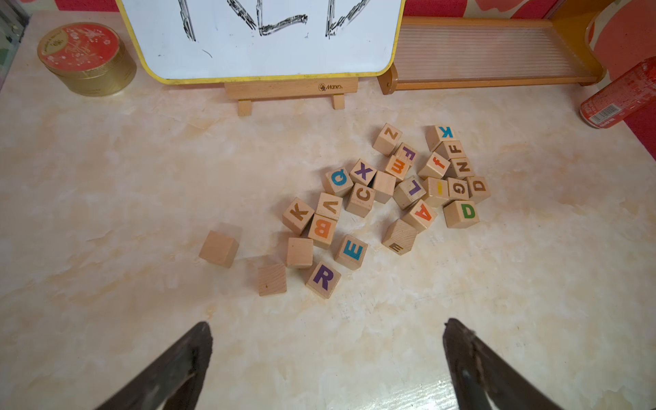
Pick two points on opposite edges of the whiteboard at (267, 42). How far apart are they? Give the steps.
Real span: about 34.2 cm
Edges: (133, 42), (395, 42)
Apparent span = 395 - 133 = 262 px
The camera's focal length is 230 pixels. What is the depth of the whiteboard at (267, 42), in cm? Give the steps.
Distance from the camera = focal length * real span / apparent span = 230 * 34.2 / 262 = 30.0 cm
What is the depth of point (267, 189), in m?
0.321
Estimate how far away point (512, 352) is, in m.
0.282
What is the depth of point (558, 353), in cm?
28.9
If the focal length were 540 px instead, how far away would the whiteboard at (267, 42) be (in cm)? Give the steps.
Distance from the camera = focal length * real span / apparent span = 540 * 34.2 / 262 = 70.5 cm
